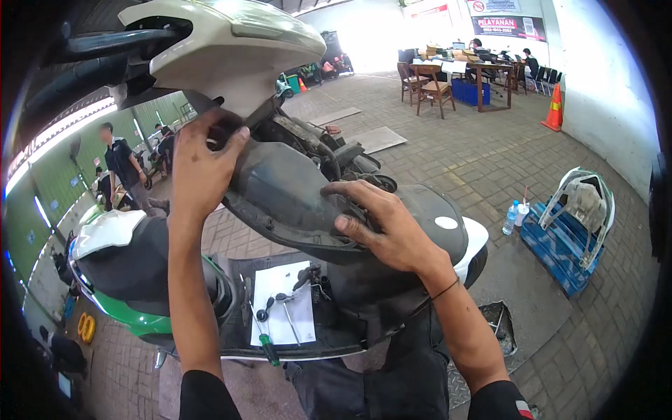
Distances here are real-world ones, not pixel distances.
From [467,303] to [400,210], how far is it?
160 mm

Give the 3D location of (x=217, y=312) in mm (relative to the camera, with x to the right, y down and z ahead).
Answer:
(-403, 351, 578)

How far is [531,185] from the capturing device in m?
1.18

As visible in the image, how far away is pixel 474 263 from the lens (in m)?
0.63

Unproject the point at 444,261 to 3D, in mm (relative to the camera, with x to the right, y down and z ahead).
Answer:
(136, 68, 243)

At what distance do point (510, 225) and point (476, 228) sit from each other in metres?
0.68

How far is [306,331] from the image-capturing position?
1.716ft

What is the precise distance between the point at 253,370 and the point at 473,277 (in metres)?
1.10

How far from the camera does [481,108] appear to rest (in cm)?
244.9

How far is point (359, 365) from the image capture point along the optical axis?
714mm

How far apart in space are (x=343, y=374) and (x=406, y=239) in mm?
524

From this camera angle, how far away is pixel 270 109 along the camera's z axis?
0.956 feet

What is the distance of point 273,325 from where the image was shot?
0.55 metres

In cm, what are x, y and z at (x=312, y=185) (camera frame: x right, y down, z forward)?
(-3.2, -2.8, 27.6)

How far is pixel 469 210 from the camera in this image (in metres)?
1.20

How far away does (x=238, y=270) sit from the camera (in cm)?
75.5

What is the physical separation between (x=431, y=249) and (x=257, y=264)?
2.310ft
